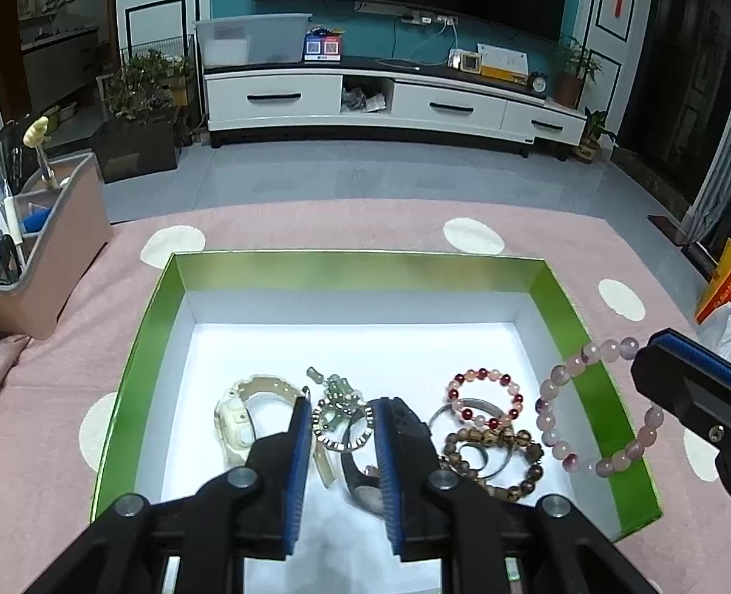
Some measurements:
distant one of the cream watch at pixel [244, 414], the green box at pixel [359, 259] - The green box.
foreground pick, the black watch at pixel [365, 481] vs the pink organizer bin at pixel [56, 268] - The black watch.
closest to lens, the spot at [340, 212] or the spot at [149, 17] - The spot at [340, 212].
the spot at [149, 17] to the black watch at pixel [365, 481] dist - 207.2 centimetres.
